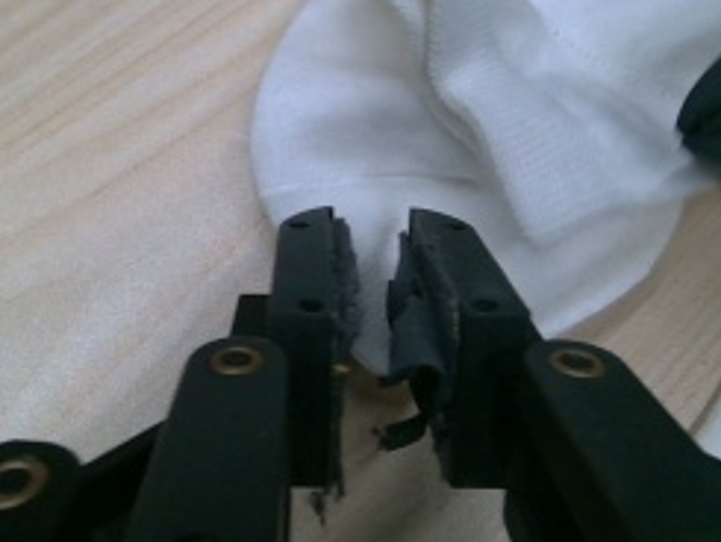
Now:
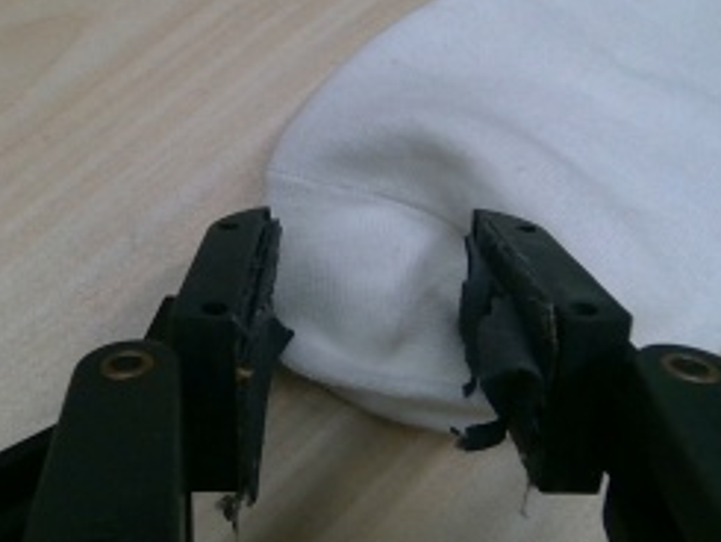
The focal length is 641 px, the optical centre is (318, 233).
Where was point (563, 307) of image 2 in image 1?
on the gripper
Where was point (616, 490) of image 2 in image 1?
on the gripper
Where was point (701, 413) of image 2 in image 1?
on the gripper
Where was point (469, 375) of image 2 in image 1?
on the gripper
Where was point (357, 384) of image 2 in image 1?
out of view
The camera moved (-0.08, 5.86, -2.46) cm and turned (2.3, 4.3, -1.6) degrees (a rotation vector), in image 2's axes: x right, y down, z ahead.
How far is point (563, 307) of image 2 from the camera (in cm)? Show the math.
Match in image 1: it moves with the camera, so can't triangulate
Depth ~ 7.2 cm
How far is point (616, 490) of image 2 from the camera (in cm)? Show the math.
Match in image 1: it moves with the camera, so can't triangulate
Depth ~ 7.1 cm
